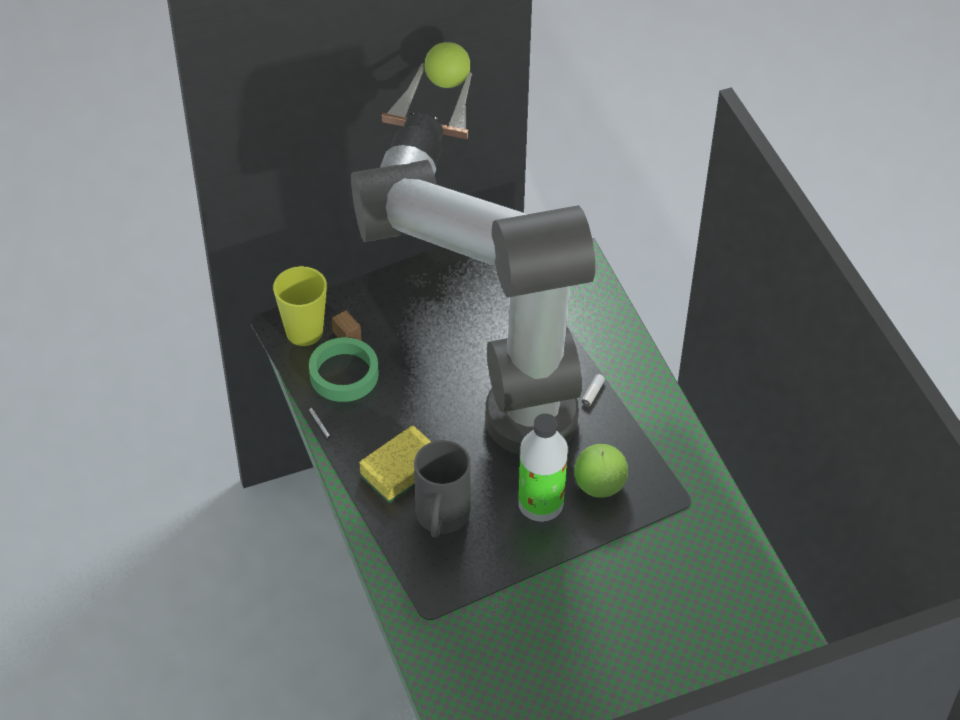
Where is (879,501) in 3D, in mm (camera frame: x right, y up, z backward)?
(547, -194, -2608)

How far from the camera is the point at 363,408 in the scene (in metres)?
2.65

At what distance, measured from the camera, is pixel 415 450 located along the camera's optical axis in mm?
2564

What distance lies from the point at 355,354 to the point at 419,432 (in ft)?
0.62

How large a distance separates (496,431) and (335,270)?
665mm

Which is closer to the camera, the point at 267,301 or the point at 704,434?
the point at 704,434

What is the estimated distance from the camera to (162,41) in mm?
4277

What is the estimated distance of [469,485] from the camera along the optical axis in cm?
248.1

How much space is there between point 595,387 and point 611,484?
0.19 metres

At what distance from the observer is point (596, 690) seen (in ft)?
7.79

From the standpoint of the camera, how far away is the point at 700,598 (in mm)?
2462

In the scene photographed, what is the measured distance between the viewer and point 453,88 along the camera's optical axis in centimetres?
293.7

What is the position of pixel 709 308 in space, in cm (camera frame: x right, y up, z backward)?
(36.3, 8.2, -301.6)

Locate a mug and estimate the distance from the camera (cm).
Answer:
[442,487], 243.7 cm

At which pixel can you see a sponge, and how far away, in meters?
(393, 464), 2.549 meters

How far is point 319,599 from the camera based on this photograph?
3356 millimetres

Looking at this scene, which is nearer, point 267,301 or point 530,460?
point 530,460

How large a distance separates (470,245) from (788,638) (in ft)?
2.11

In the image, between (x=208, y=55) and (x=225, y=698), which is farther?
(x=225, y=698)
